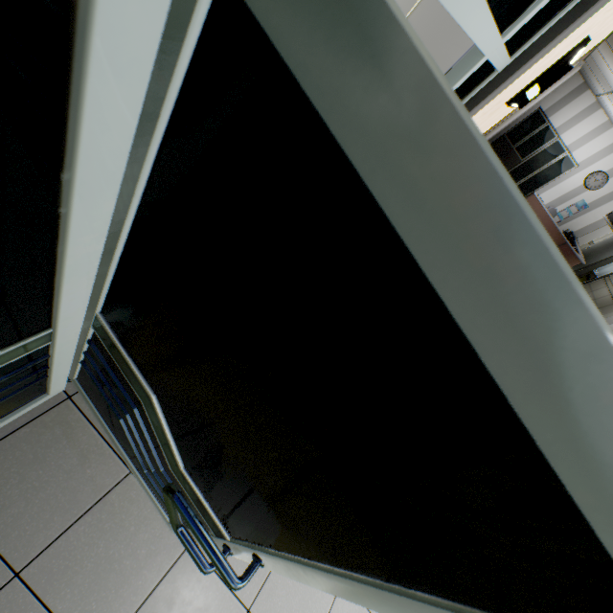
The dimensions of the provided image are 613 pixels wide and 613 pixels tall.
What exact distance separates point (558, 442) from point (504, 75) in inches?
92.1

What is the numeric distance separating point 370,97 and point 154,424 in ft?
3.69

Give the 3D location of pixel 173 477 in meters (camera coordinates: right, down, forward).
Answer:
(-0.52, 0.67, 1.21)

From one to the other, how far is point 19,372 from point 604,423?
1.38 m

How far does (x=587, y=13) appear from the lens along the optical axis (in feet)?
5.13

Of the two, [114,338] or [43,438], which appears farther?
[43,438]

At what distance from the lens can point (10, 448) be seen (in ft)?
4.53

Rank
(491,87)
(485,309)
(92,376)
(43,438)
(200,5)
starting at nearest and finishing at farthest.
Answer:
1. (485,309)
2. (200,5)
3. (92,376)
4. (43,438)
5. (491,87)

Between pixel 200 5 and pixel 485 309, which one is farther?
pixel 200 5

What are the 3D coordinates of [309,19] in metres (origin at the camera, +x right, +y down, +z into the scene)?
(0.00, -0.26, 0.27)

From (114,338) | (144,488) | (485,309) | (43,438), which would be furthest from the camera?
(144,488)

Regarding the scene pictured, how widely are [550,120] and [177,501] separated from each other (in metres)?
13.7

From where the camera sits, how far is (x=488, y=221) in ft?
0.83

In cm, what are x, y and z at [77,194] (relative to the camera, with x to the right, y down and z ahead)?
(-33, -16, 45)

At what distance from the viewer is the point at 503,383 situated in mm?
298

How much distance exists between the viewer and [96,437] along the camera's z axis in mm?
1579

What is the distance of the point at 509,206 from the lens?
0.79 ft

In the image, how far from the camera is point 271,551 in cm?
87

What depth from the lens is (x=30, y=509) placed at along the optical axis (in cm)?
134

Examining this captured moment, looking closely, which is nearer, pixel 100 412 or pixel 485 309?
pixel 485 309

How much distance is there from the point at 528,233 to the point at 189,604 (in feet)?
7.10

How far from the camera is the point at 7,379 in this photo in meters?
1.00

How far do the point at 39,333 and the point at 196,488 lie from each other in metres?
0.70
